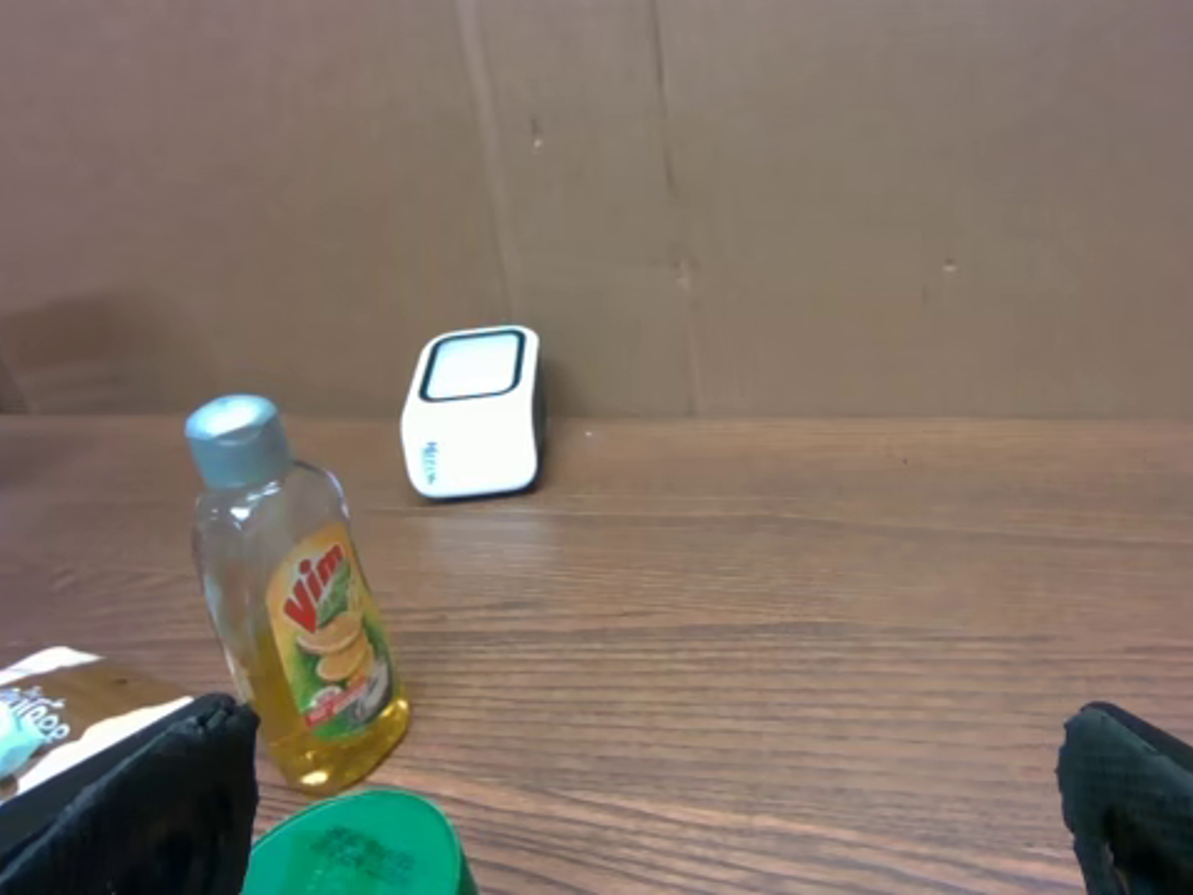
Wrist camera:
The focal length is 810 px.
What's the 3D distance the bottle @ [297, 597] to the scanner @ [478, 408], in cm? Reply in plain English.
Just about 25.7cm.

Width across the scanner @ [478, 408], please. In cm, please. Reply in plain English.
Roughly 9.4cm.

